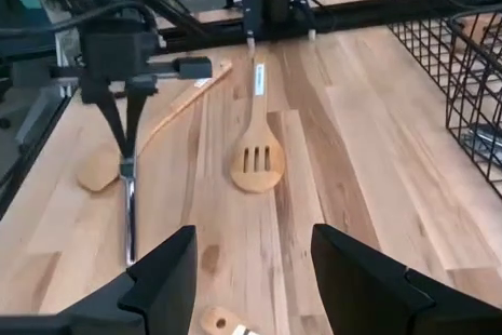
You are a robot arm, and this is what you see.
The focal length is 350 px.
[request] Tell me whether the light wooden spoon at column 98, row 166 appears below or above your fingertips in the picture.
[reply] above
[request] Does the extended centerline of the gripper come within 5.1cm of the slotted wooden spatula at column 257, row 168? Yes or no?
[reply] no
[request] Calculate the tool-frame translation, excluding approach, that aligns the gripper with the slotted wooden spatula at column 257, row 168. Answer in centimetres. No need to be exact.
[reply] right by 2cm, then down by 7cm
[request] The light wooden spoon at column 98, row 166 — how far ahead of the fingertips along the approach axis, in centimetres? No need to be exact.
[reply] 31cm
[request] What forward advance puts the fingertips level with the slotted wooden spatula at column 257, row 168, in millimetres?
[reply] 274mm
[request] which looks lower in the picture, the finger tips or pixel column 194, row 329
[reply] pixel column 194, row 329
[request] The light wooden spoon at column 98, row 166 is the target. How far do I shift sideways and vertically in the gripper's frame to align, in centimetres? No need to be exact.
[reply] left by 17cm, then down by 8cm
